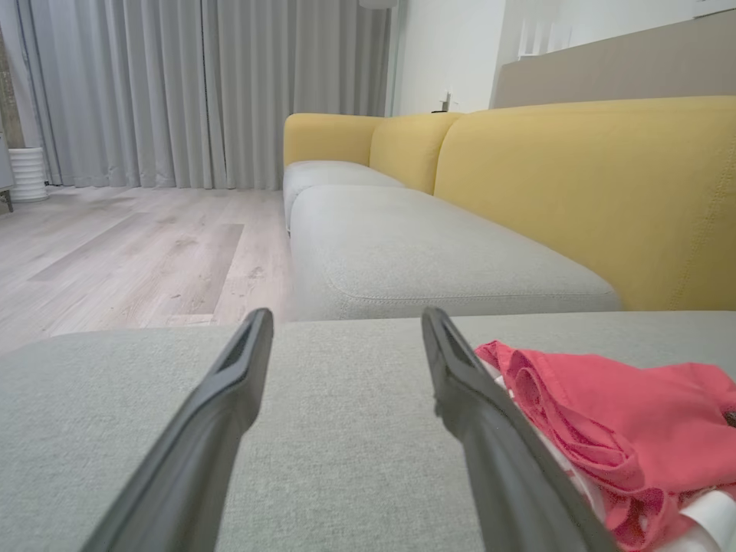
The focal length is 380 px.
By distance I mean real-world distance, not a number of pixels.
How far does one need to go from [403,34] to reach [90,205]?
2623mm

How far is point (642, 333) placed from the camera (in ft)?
1.389

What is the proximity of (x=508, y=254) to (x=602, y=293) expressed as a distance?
17.3cm

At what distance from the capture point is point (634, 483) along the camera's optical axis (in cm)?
17.7

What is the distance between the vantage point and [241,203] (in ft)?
9.296

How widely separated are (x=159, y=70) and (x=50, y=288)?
2491 mm

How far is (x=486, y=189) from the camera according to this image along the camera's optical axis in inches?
48.49

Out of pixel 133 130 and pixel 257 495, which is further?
pixel 133 130

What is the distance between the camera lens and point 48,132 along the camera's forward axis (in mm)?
2881

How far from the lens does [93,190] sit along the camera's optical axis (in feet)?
9.685

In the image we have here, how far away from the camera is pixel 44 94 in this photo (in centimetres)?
279.3

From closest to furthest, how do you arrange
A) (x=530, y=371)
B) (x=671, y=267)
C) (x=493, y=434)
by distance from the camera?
(x=493, y=434) → (x=530, y=371) → (x=671, y=267)

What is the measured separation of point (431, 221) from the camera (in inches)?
36.64

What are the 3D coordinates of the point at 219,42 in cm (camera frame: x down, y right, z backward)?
(-188.7, -119.6, -299.1)

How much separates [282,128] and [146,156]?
3.922 feet

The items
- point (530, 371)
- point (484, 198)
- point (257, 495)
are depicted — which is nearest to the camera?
point (257, 495)

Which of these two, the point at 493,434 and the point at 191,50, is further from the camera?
the point at 191,50

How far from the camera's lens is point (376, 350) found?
0.350 meters

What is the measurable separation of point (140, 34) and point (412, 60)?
2.124 metres

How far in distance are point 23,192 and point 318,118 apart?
2.066 metres

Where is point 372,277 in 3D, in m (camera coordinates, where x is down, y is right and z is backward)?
(0.002, 0.006, -0.613)

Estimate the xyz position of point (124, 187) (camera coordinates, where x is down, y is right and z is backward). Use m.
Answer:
(-0.772, -2.110, -3.131)

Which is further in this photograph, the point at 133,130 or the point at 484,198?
the point at 133,130
